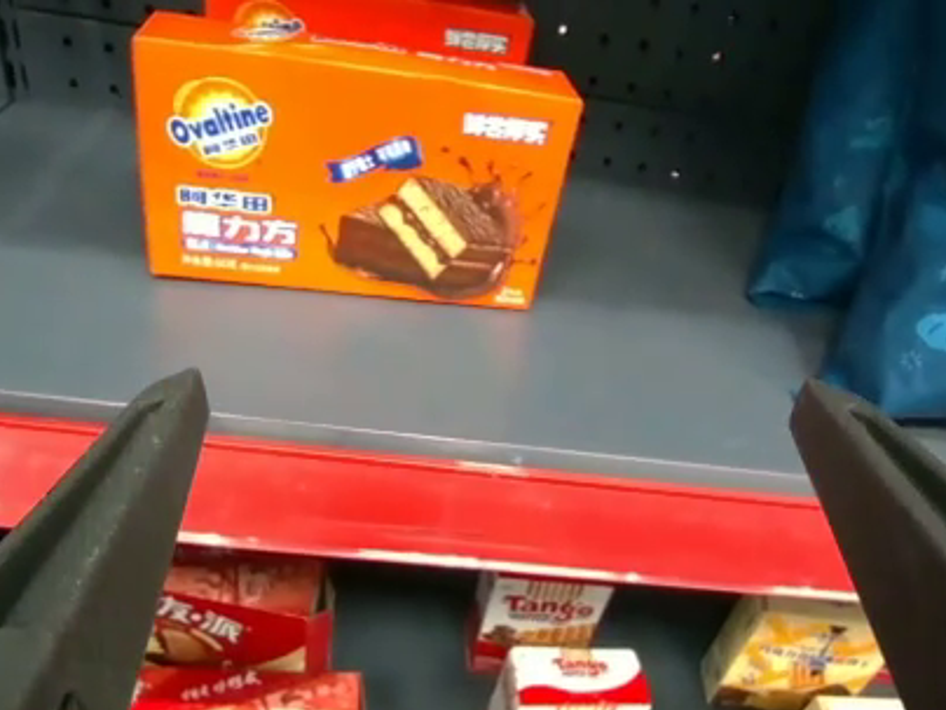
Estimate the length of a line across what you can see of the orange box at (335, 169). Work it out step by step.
Physical span ≈ 17.4 cm
Endpoints: (138, 140), (557, 203)
Span in the image = √((557 − 138)² + (203 − 140)²) = 424 px
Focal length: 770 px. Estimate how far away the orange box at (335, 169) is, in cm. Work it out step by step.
Depth = focal length × physical span / span in the image = 770 × 17.4 / 424 = 31.6 cm
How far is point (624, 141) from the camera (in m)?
0.505
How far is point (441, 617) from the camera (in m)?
0.707
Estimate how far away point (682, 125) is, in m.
0.501
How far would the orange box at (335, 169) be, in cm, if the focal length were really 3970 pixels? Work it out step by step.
Depth = focal length × physical span / span in the image = 3970 × 17.4 / 424 = 162.9 cm
